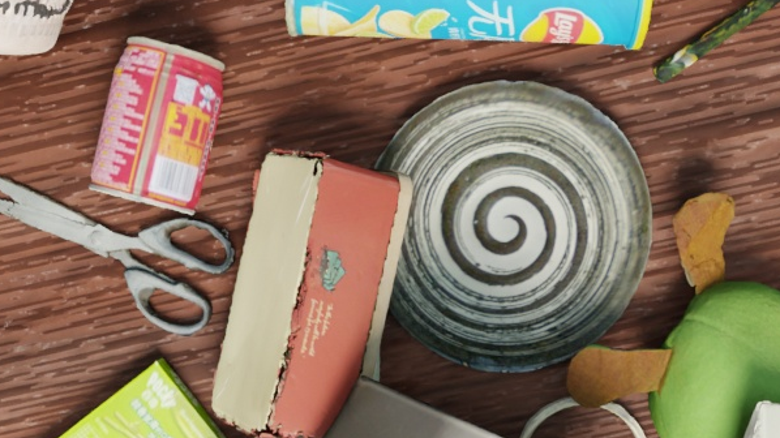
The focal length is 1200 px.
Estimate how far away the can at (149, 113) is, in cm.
72.6
